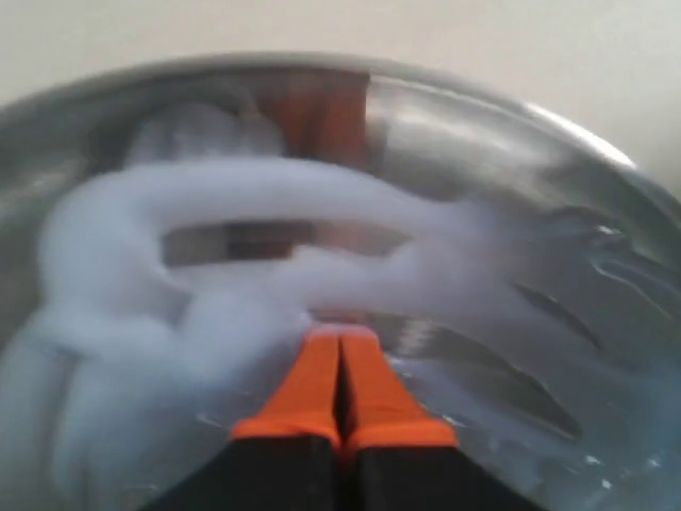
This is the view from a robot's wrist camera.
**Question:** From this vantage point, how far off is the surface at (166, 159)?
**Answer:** 0.11 metres.

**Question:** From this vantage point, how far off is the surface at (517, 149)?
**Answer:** 0.12 metres.

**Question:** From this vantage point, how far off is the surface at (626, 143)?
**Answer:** 0.12 metres.

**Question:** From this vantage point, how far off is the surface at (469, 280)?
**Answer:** 0.12 metres.

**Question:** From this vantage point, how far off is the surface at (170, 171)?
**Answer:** 0.11 metres.

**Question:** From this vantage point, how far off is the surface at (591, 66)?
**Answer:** 0.12 metres.

